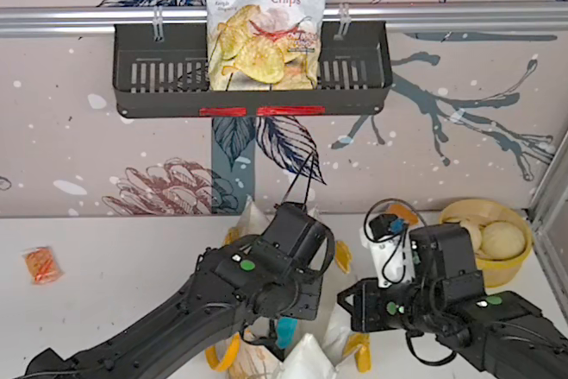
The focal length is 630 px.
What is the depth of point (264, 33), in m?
0.871
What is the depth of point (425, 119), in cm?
114.7
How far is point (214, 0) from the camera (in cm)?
88.6
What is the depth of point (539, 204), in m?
1.231
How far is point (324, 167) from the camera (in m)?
1.217
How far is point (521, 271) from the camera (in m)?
1.131
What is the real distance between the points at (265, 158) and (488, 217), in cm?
43.3
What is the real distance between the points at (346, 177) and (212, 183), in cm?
26.2
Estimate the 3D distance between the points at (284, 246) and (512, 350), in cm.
24.7
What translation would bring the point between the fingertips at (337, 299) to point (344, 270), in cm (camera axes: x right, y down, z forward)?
1.1, -4.0, 0.7
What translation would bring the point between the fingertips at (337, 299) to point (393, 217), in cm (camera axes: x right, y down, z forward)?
5.3, -10.8, -8.8
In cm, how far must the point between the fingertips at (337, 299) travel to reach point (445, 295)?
21.9
